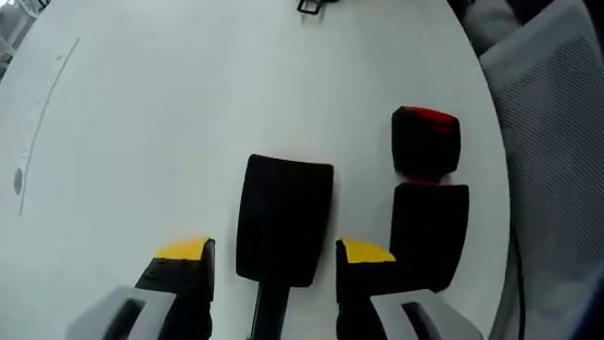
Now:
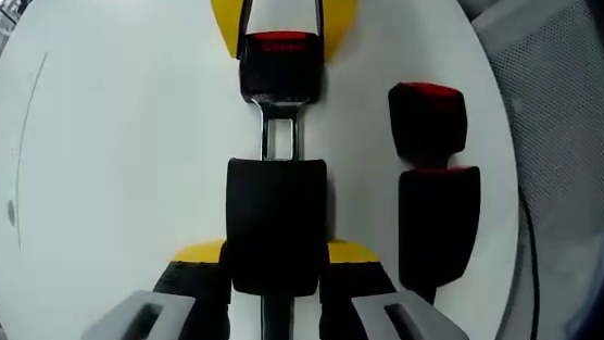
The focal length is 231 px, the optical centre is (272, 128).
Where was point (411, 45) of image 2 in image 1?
[417, 73]
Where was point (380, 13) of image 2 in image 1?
[393, 43]
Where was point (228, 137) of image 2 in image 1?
[246, 136]
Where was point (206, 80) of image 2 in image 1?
[233, 86]
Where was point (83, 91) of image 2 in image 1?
[111, 80]
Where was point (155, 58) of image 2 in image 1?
[187, 60]
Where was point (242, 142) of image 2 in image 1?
[260, 144]
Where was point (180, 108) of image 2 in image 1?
[207, 107]
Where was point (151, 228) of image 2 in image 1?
[164, 213]
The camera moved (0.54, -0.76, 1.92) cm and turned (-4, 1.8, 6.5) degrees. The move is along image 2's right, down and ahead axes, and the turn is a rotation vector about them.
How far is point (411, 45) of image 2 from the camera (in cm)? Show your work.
Match in image 1: (417, 73)
Lens distortion: too large to triangulate
Depth by eye ≈ 15.4 cm
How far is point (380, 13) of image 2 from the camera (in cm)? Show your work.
Match in image 1: (393, 43)
Lens distortion: too large to triangulate
Depth by eye ≈ 16.5 cm
